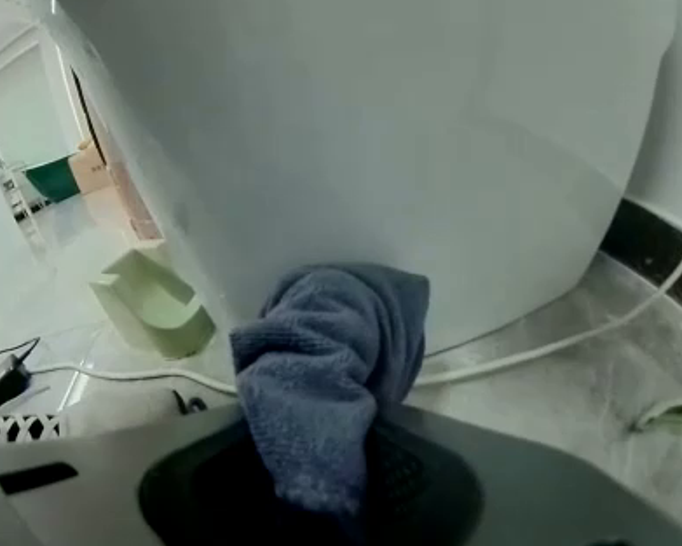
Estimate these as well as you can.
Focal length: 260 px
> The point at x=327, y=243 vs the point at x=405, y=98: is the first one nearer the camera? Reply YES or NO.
NO
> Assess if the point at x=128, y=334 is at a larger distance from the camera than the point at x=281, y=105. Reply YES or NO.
YES
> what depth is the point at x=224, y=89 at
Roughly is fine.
96 mm
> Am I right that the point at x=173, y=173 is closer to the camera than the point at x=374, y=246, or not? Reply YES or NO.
YES
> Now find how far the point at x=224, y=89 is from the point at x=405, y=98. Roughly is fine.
85 mm
